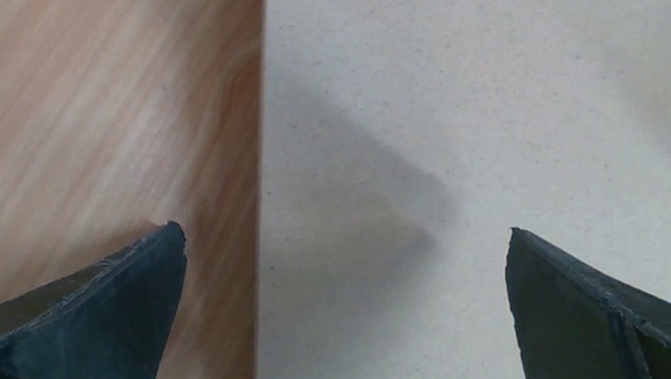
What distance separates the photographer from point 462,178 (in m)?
0.171

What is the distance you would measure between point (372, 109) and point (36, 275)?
93mm

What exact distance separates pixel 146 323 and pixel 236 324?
42mm

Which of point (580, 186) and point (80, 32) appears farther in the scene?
point (580, 186)

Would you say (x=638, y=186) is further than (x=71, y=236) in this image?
Yes

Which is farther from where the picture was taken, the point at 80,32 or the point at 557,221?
the point at 557,221

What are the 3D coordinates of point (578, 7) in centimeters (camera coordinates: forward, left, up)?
(18.8, -8.2, 6.2)

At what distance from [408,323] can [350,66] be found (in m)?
0.075

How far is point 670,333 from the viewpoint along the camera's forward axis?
0.081 metres

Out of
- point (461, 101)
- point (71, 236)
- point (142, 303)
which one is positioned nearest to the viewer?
point (142, 303)

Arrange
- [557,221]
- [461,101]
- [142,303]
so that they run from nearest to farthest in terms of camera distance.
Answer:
[142,303], [461,101], [557,221]

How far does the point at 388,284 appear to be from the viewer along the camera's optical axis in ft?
0.530

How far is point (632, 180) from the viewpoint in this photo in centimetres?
20.9

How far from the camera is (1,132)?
0.133 meters

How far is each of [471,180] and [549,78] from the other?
0.046 metres

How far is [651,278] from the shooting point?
0.723 feet

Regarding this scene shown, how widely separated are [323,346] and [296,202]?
4.0 cm

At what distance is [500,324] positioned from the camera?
0.184 m

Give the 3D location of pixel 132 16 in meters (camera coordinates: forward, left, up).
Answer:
(0.147, 0.053, 0.045)

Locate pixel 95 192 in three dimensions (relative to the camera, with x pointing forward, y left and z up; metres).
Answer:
(0.143, 0.060, -0.001)

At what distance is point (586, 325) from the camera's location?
3.89 inches

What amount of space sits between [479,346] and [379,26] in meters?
0.103

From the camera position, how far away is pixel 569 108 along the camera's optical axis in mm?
190
